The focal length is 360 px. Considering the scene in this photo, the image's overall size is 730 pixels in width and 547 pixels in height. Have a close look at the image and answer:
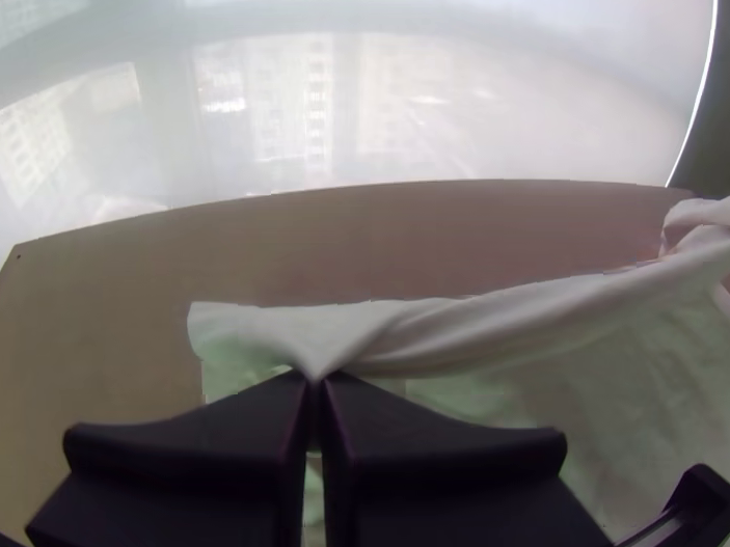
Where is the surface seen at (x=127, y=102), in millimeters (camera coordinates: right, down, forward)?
(-329, -253, 386)

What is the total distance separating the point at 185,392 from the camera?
0.191 meters

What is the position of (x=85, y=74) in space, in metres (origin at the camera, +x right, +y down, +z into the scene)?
(-0.375, -0.290, 0.328)

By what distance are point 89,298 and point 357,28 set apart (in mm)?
469

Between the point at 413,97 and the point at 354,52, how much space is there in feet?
0.402

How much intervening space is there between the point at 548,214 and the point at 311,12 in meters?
0.392

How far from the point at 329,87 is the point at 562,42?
0.448 meters

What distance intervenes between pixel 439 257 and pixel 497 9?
1.498 feet

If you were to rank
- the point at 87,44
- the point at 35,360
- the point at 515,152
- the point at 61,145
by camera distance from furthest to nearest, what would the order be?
the point at 515,152 → the point at 61,145 → the point at 87,44 → the point at 35,360

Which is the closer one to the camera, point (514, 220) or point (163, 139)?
point (514, 220)

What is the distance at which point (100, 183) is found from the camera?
453 millimetres

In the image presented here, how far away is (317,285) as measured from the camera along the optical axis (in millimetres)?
260

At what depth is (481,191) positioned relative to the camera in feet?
1.226

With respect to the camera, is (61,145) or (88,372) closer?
(88,372)

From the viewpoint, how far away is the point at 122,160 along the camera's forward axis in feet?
1.460

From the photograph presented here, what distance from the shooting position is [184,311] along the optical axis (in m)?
0.233

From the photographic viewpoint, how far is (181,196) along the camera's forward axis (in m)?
0.532

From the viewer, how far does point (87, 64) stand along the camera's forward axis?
1.048 ft

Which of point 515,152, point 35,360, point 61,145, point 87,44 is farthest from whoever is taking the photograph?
point 515,152

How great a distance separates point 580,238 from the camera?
1.104 feet

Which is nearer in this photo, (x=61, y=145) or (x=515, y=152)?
(x=61, y=145)

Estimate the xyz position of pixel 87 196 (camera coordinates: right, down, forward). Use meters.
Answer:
(-0.458, -0.136, 0.458)

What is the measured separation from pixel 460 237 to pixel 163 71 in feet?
1.435
